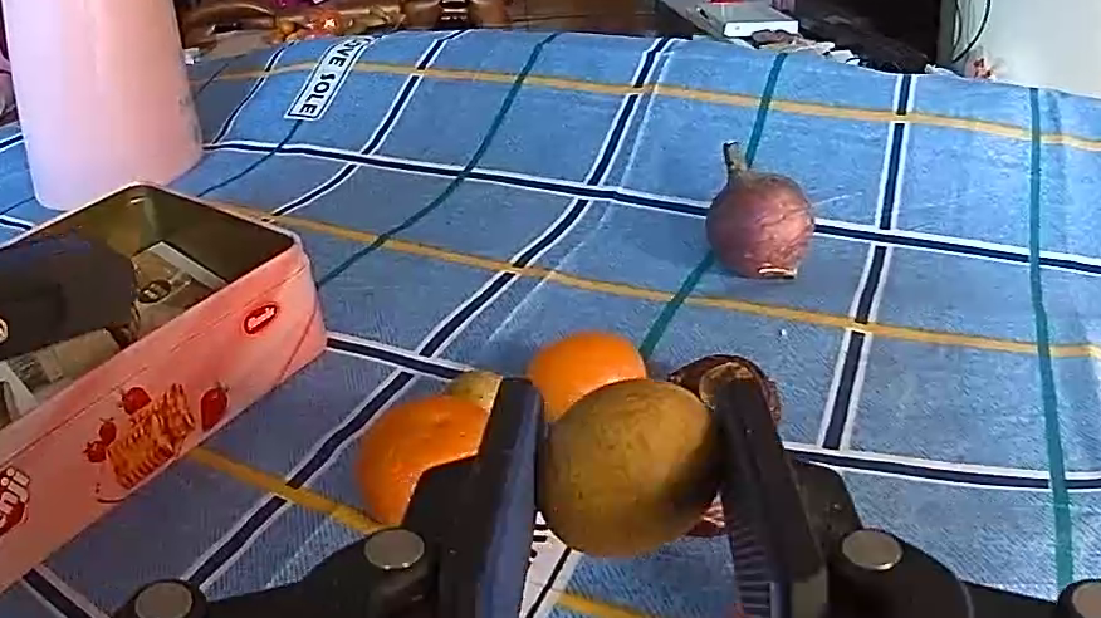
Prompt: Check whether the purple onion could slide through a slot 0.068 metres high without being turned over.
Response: Yes.

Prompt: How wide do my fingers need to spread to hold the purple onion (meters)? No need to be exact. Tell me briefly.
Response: 0.05 metres

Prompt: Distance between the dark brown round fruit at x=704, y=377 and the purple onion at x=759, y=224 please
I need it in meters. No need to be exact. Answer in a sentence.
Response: That's roughly 0.10 metres.

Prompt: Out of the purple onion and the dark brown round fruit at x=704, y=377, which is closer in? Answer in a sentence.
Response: The dark brown round fruit is closer to the camera.

